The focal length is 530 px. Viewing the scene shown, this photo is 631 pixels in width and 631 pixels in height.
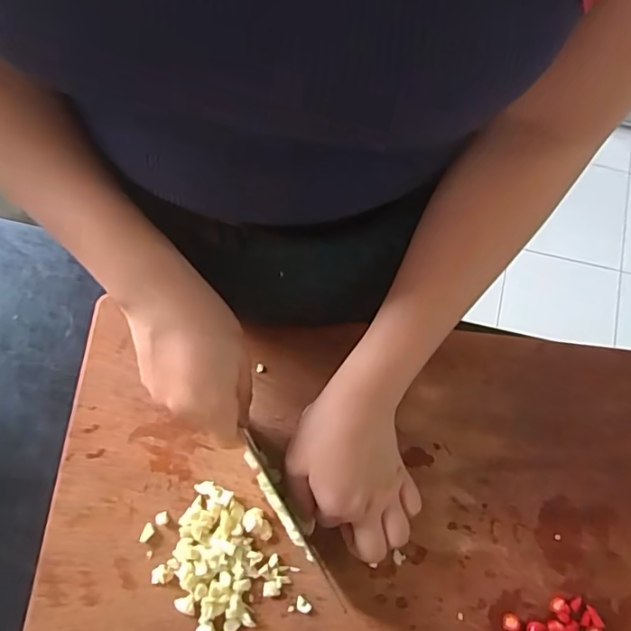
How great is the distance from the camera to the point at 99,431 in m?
0.424

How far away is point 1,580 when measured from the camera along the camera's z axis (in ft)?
1.353

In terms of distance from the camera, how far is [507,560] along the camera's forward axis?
386mm

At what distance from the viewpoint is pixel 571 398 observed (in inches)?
17.05

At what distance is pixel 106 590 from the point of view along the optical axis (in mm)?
383

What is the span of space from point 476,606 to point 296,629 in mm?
136

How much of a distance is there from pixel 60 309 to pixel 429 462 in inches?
13.60

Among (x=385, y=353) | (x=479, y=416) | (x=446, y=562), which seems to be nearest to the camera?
(x=385, y=353)

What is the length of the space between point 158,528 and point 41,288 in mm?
242

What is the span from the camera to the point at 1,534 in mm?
422

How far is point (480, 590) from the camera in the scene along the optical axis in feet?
1.244

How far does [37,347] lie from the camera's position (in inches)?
18.80

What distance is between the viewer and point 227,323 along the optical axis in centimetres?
34.7

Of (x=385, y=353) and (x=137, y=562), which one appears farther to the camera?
(x=137, y=562)

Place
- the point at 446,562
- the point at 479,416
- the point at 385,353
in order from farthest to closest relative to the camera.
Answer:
the point at 479,416 > the point at 446,562 > the point at 385,353

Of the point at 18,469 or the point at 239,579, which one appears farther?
the point at 18,469

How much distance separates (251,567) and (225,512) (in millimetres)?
45

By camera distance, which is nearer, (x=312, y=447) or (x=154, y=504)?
(x=312, y=447)

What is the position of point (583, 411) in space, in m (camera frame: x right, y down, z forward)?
(0.226, 0.081, 0.429)

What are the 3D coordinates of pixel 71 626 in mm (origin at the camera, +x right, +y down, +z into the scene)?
(-174, 224, 375)

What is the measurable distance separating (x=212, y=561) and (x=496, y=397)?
0.260 m

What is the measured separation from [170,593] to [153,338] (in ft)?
0.641

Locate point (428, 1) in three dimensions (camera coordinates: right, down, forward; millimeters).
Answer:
(55, -147, 267)
